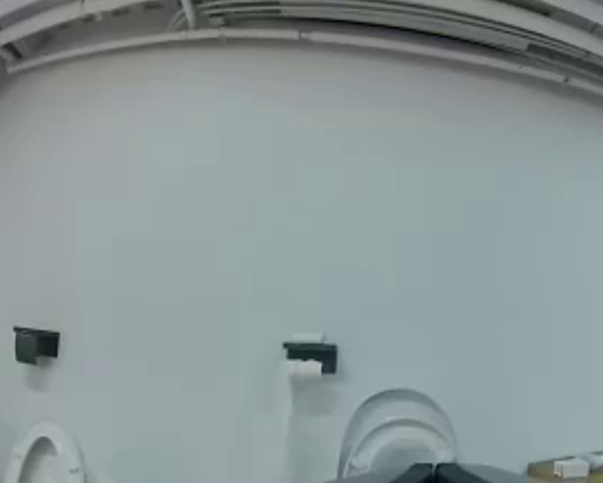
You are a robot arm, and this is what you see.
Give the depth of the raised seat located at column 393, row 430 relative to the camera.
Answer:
76.1 cm
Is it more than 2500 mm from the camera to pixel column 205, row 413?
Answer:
No
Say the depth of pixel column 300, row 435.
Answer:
104.0 cm
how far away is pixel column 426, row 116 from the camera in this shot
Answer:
142.2 cm
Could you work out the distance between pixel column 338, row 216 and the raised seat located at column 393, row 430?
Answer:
79.9 cm
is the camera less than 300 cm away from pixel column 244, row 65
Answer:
Yes
